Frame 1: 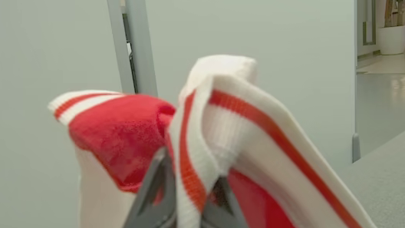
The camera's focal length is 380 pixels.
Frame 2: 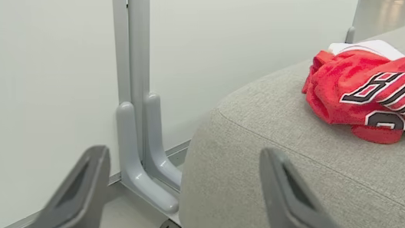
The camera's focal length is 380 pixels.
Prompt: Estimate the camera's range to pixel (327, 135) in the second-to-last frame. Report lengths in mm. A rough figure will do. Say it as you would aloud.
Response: one thousand two hundred fifty-nine millimetres

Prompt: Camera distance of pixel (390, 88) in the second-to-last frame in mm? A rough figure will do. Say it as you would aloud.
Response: three thousand three hundred twenty-seven millimetres

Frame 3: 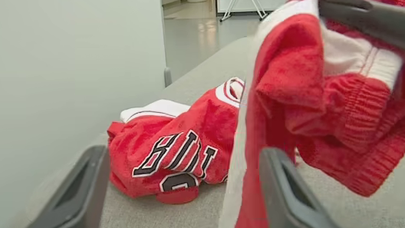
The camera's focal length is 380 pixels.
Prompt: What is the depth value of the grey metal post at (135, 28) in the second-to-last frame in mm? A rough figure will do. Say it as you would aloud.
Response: six hundred sixty-six millimetres

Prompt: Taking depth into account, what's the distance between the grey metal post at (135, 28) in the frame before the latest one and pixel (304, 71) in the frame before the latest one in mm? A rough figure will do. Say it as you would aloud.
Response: two hundred ninety-seven millimetres

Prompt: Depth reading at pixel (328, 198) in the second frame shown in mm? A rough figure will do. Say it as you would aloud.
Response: three hundred eighty-seven millimetres

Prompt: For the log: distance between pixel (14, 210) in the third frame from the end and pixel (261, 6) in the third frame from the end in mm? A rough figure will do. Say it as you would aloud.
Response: seven hundred thirty millimetres

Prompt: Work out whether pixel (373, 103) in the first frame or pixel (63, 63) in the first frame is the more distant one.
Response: pixel (373, 103) in the first frame

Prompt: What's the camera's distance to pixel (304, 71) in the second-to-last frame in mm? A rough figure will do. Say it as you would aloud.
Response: five hundred seventy-four millimetres

